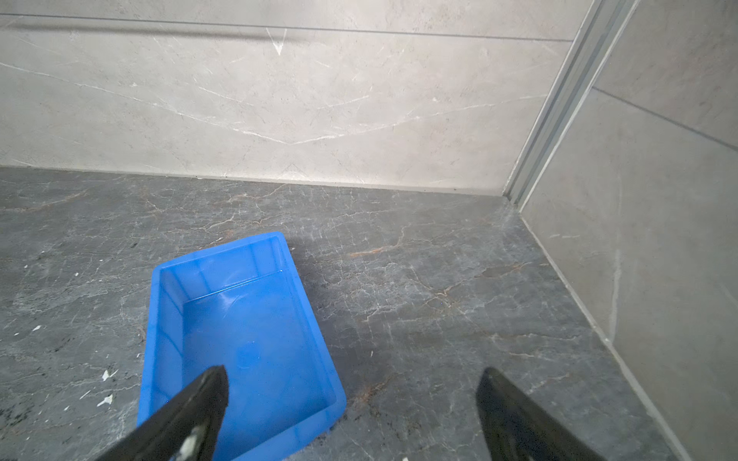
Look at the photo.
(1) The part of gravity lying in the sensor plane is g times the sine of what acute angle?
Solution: 48°
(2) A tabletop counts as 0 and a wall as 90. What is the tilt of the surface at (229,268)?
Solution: 88°
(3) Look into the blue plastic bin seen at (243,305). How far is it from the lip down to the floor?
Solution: 6 centimetres
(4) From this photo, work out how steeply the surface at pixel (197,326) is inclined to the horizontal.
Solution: 1°
